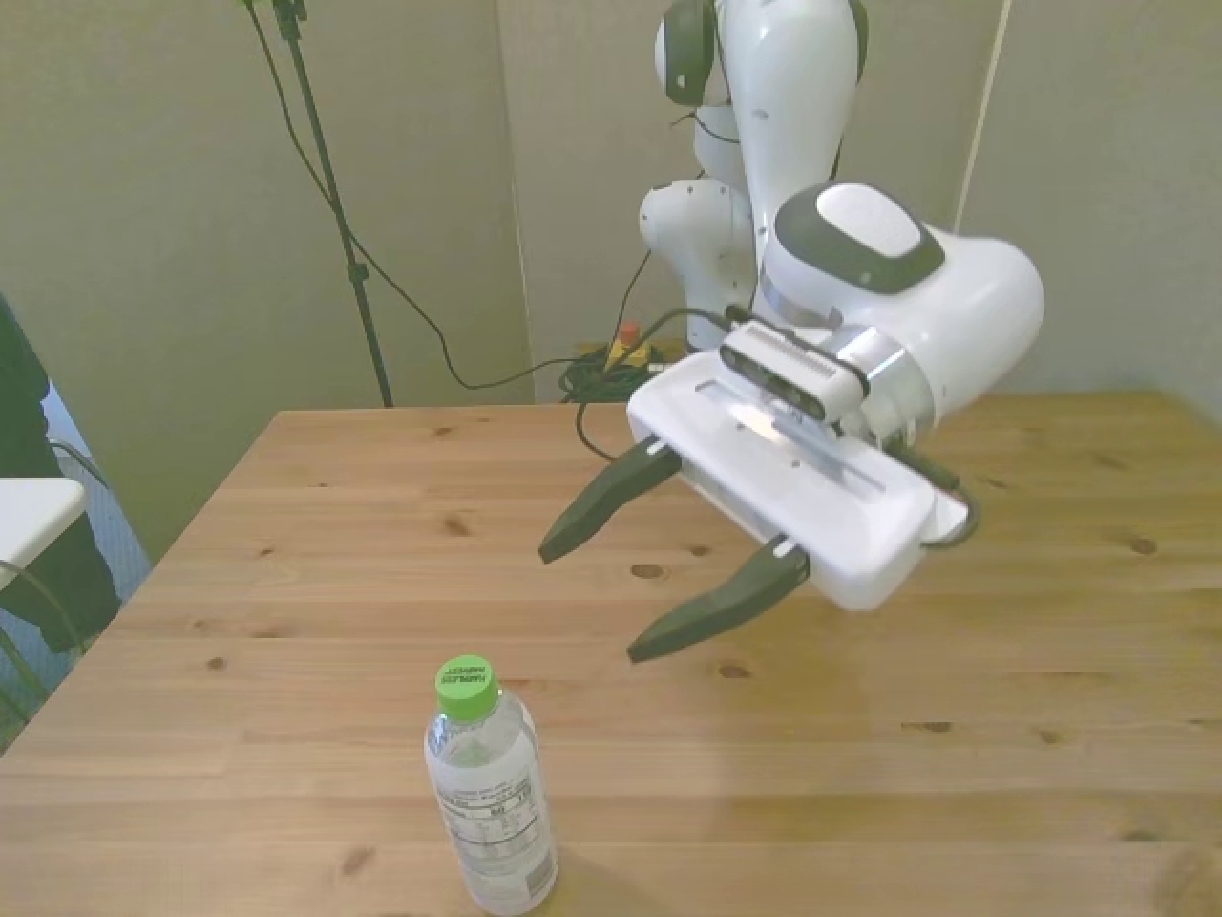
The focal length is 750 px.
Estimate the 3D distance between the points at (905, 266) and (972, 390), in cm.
8.4
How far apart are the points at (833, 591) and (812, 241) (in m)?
0.22
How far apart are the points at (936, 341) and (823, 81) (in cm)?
26.9
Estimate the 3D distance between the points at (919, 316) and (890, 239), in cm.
5.0
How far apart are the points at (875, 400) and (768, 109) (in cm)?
31.2
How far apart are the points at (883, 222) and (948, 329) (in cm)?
7.8
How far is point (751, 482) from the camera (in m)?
0.41
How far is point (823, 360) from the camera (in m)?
0.43
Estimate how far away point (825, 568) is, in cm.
36.6
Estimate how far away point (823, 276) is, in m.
0.46
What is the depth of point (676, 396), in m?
0.47
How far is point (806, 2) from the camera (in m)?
0.57
